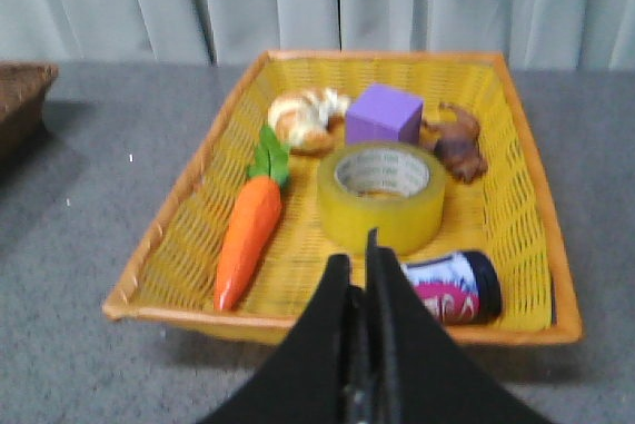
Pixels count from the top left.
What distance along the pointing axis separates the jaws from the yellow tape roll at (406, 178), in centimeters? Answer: 36.5 cm
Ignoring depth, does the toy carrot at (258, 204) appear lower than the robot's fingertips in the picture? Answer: no
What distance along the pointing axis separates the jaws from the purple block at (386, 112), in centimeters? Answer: 41.2 cm
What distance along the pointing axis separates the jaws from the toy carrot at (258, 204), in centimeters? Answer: 31.7 cm
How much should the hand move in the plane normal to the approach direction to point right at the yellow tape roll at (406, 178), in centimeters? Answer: right 4.4 cm, then down 13.7 cm
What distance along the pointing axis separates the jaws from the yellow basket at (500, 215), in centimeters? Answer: 31.7 cm
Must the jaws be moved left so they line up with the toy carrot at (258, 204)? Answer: yes
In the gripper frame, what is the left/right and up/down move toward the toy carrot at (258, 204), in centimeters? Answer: left 8.5 cm, then down 13.9 cm
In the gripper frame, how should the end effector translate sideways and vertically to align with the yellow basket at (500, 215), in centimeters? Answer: right 12.1 cm, then down 14.9 cm
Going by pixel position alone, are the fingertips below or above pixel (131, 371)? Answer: above
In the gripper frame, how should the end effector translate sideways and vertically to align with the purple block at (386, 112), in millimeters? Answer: right 27 mm, then down 88 mm
